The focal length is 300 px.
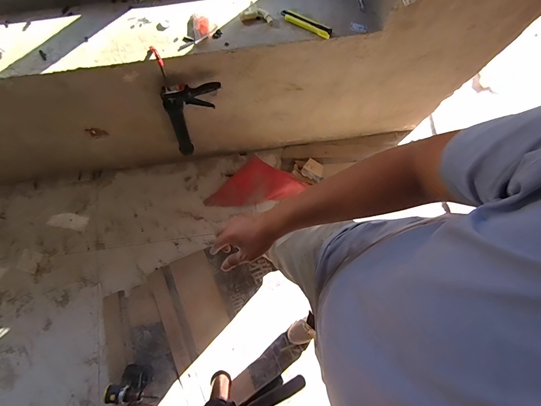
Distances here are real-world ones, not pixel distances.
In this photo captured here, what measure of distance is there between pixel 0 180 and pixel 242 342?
1.472 m

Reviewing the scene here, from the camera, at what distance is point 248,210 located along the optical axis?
1491mm

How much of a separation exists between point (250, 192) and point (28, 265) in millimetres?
1168

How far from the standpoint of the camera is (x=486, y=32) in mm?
943

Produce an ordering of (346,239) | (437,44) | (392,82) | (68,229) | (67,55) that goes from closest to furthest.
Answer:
(346,239), (67,55), (437,44), (392,82), (68,229)

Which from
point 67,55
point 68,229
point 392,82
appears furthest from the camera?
point 68,229

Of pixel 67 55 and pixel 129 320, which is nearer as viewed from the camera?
pixel 67 55

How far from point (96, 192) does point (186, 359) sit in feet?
3.071

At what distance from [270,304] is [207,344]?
13.56 inches

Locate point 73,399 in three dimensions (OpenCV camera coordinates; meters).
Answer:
(-0.888, 0.885, 1.323)

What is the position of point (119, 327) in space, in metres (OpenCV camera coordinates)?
(-0.698, 0.575, 1.359)

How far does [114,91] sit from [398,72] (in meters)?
1.020

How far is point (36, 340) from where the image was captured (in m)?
1.387

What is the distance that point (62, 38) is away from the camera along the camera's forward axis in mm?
828

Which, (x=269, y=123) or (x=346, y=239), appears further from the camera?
(x=269, y=123)

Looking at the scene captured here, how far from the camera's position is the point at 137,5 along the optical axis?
2.791 feet

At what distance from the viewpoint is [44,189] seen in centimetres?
145.9

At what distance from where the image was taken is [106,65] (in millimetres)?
808

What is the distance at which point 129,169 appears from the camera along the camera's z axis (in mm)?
1514

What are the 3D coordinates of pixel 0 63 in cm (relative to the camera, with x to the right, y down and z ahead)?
(-76.2, -39.5, 80.3)

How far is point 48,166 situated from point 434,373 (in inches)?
69.77

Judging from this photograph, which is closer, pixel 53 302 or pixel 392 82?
pixel 392 82

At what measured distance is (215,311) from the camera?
140.2cm
